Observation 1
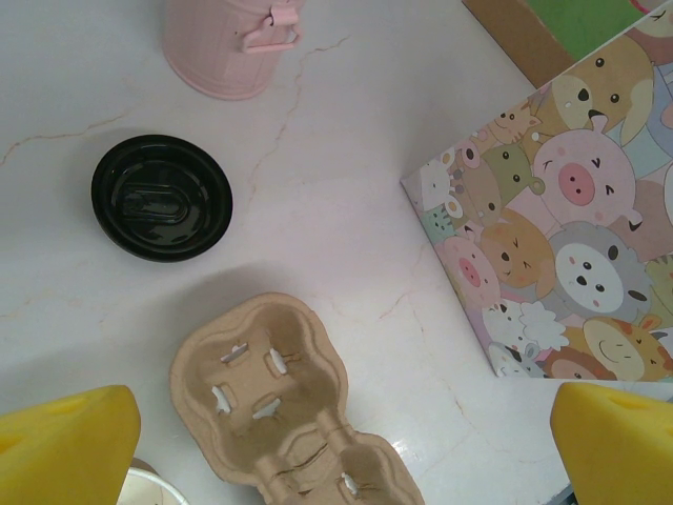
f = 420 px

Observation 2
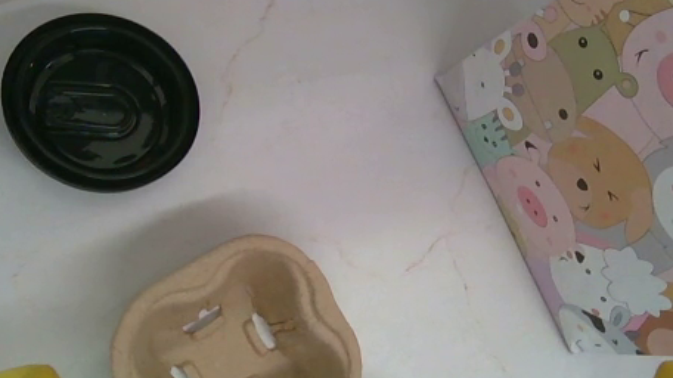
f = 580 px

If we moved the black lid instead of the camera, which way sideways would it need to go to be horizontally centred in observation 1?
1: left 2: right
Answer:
2
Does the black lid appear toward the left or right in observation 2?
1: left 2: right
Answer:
1
